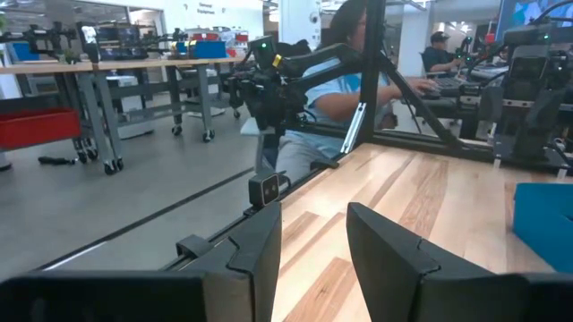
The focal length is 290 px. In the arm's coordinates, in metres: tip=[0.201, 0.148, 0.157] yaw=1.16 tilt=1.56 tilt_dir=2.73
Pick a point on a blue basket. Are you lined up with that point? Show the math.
Blue basket: at (542, 222)
Spot straight below the gripper: below the image
Gap right in the image ~ 0.297 m
Gap up in the image ~ 0.202 m
Image right, in the arm's axes = (cos(yaw), sin(yaw)) = (cos(1.16), sin(1.16)) = (0.399, 0.917)
Image up, in the arm's axes = (-sin(yaw), cos(yaw)) = (-0.917, 0.399)
Move = gap right * image right + gap up * image up = 0.297 * (0.399, 0.917) + 0.202 * (-0.917, 0.399) = (-0.067, 0.353) m
Target = tip + move = (0.201, 0.148) + (-0.067, 0.353) = (0.134, 0.501) m
Length of the move = sqrt((-0.067)**2 + 0.353**2) = 0.359 m
Lined up (within 0.02 m)? 0.359 >= 0.02, so no
